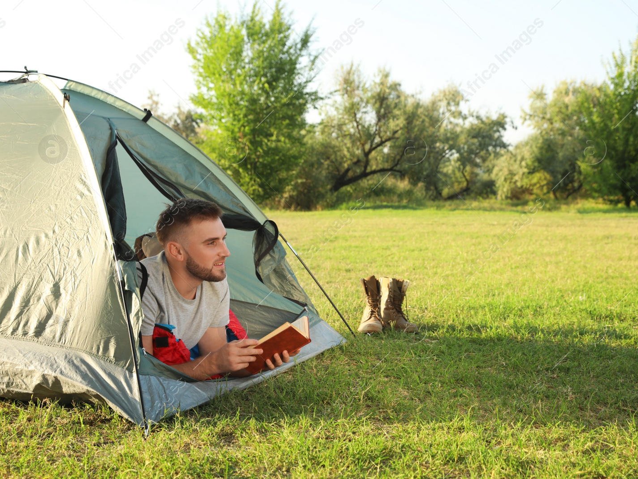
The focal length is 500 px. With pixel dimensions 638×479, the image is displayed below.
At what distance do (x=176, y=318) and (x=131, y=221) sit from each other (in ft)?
5.26

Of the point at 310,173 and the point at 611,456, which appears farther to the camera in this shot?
the point at 310,173

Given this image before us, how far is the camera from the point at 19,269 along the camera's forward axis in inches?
104

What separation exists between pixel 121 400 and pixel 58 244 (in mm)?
871

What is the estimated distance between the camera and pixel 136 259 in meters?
3.07

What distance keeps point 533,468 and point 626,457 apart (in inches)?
17.3

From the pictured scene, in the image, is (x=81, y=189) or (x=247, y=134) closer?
(x=81, y=189)

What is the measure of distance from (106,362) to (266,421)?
835mm

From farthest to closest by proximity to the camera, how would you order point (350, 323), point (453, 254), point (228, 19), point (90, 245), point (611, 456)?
point (228, 19)
point (453, 254)
point (350, 323)
point (90, 245)
point (611, 456)

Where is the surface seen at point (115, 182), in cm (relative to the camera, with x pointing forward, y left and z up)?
(270, 109, 31)

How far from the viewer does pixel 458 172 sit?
25655 mm

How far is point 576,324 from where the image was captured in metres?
4.05

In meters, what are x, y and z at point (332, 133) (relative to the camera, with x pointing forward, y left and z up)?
(23.32, -0.61, 4.96)

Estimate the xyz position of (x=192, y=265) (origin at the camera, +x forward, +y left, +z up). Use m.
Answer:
(2.73, 0.69, -0.14)

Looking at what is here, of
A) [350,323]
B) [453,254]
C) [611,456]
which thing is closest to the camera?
[611,456]

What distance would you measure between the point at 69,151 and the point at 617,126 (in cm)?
2022

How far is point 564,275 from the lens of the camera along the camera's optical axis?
6.02 meters

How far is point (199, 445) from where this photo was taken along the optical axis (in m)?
2.20

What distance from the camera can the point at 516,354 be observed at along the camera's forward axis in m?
3.35

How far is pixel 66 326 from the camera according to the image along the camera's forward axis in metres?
2.52

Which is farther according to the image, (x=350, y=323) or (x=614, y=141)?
(x=614, y=141)

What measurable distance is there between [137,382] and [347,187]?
21169 mm

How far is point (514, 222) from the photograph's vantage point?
43.4 feet
